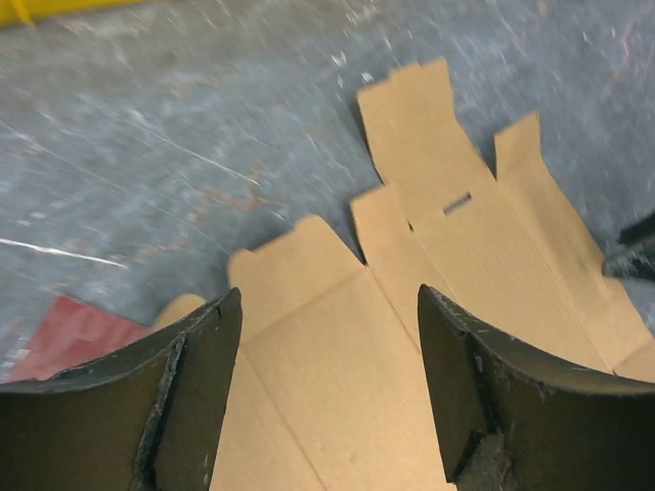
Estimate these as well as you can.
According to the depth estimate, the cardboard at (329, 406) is 23.2 centimetres from the camera.
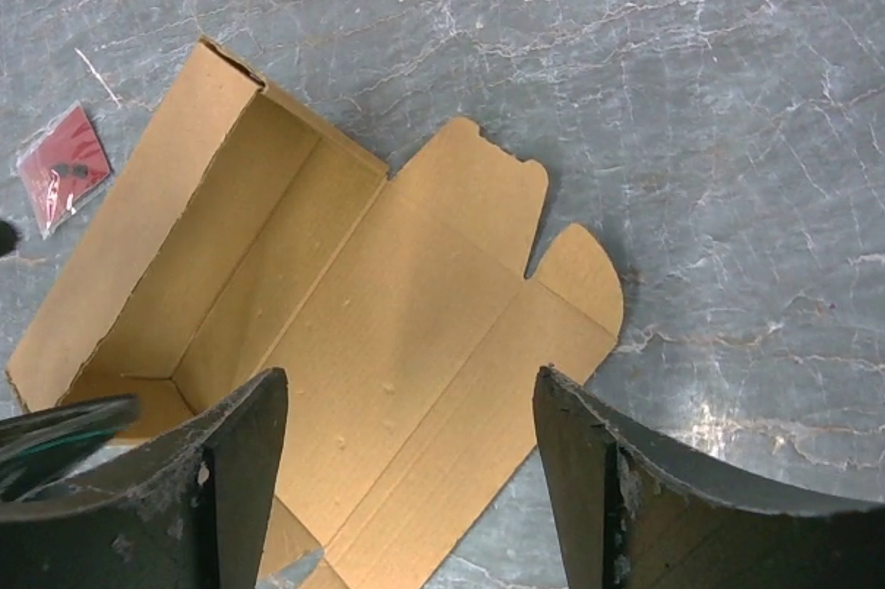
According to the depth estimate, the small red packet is 38.2 centimetres from the camera.
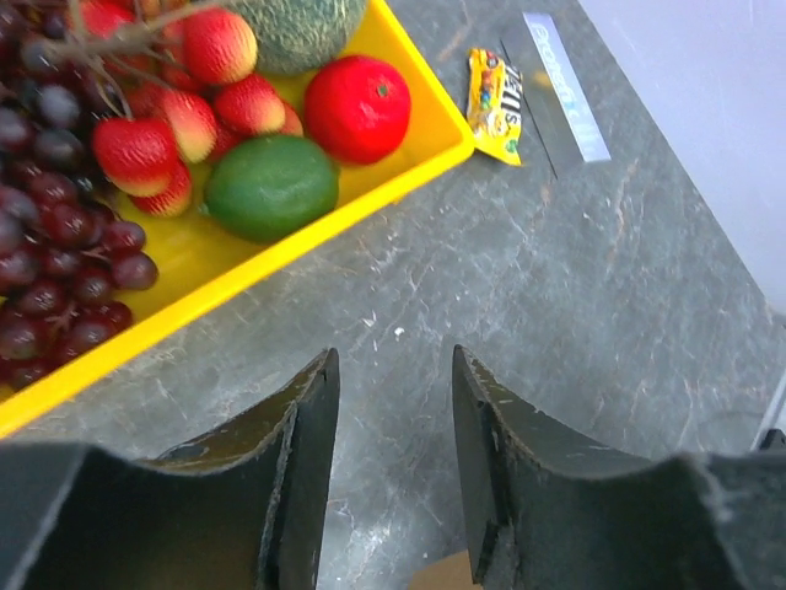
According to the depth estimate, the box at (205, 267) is 30.3 centimetres from the camera.
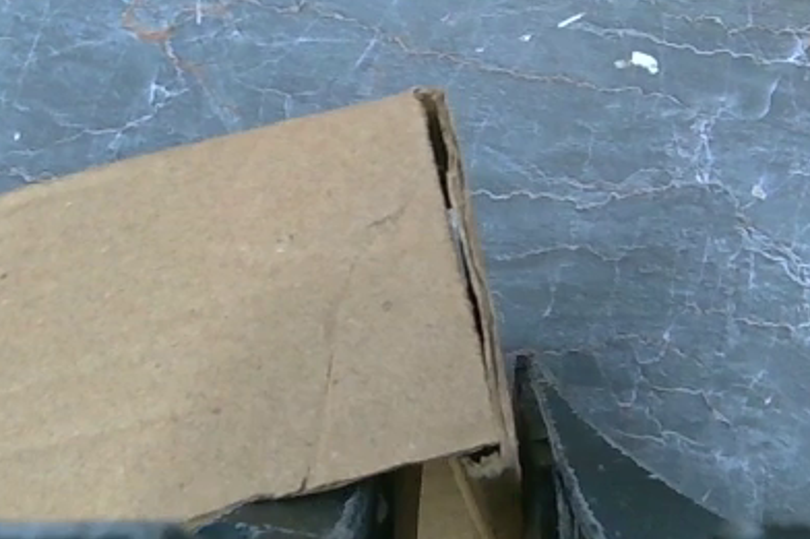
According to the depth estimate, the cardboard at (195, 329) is 9.4 centimetres from the camera.
